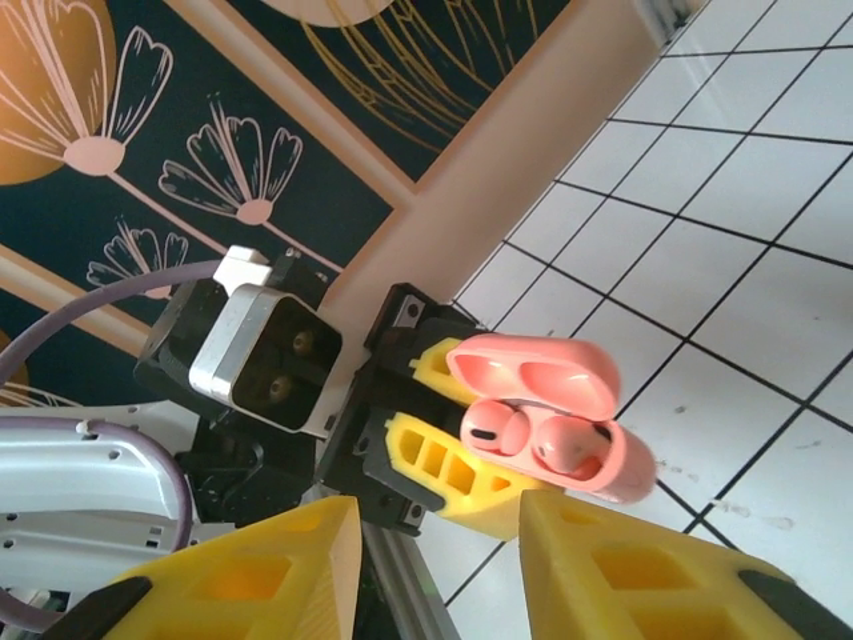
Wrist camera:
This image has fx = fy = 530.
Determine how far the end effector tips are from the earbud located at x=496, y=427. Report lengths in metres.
0.070 m

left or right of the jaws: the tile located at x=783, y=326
right

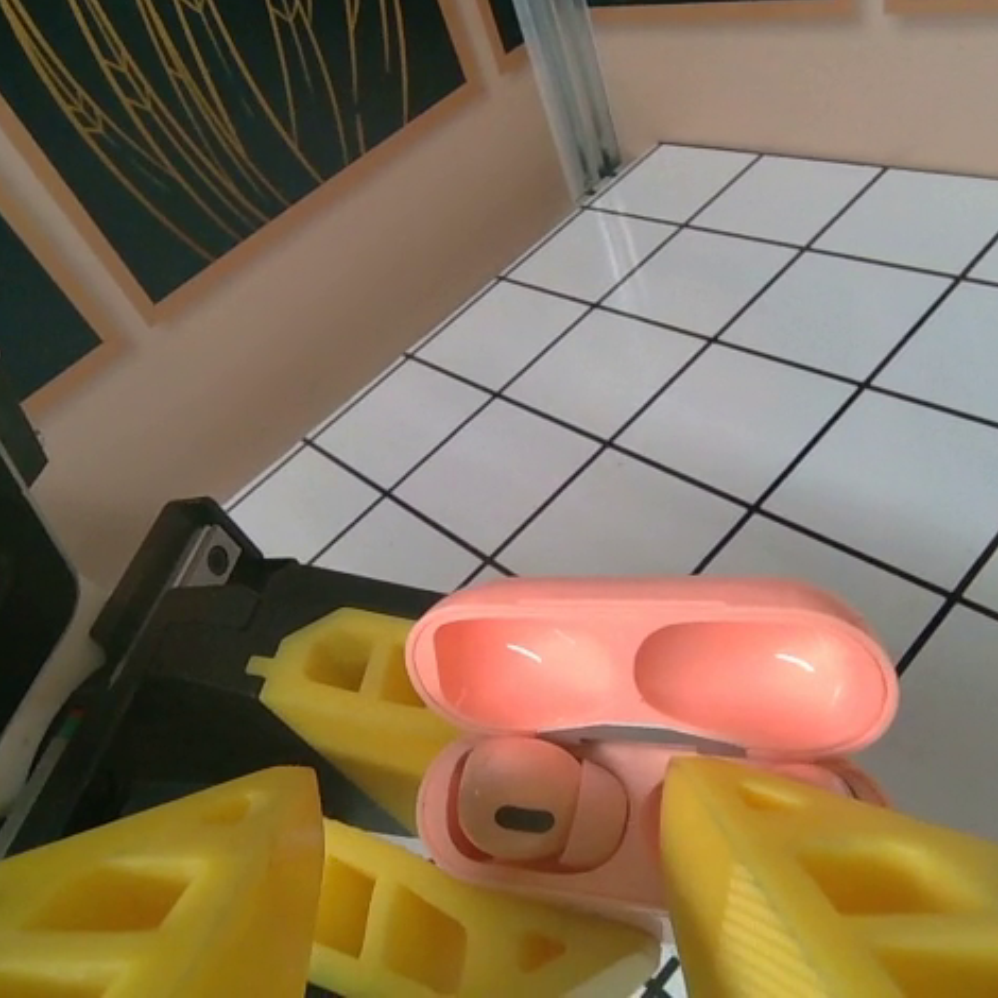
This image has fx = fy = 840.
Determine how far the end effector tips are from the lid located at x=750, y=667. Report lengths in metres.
0.034 m

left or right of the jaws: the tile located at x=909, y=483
right

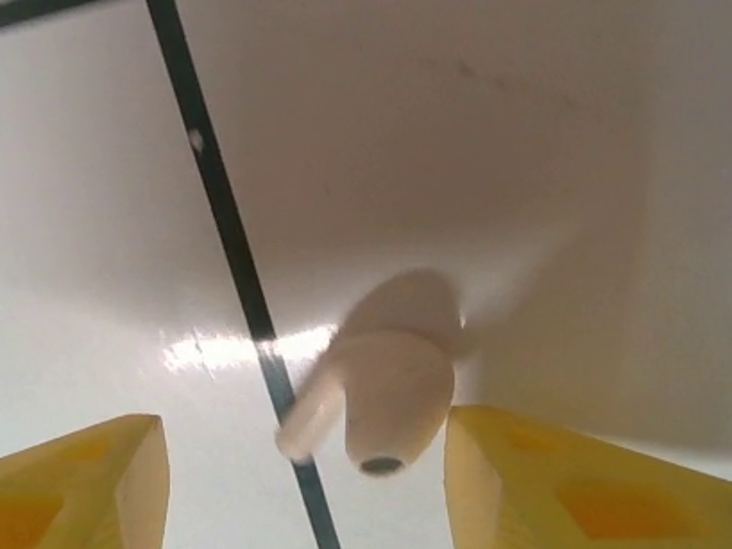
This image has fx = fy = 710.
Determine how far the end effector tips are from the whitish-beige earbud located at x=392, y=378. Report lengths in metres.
0.015 m

